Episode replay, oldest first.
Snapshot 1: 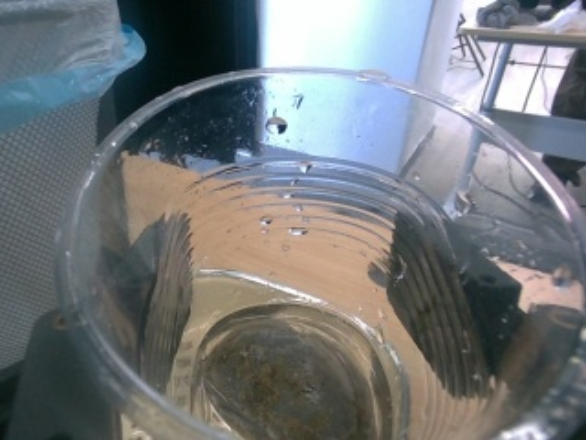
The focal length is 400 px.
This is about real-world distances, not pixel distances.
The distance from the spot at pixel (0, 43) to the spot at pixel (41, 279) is 160 mm.
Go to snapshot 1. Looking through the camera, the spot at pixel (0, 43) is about 166 mm away.
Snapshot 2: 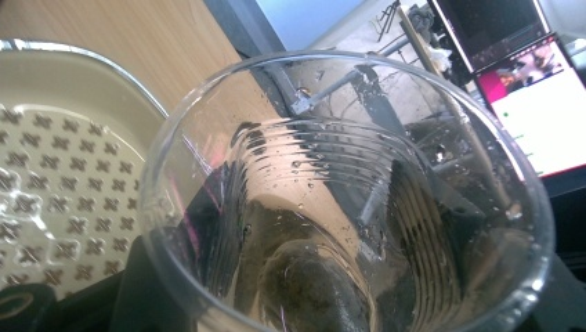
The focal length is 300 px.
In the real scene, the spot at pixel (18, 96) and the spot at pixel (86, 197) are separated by 51 mm, point to point.
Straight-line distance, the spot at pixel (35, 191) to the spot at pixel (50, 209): 10 mm.
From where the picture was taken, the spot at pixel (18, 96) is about 128 mm away.
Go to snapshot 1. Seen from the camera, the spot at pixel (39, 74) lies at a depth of 182 mm.
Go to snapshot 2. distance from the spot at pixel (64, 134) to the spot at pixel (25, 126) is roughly 14 mm
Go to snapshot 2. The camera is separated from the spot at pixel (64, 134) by 142 mm.
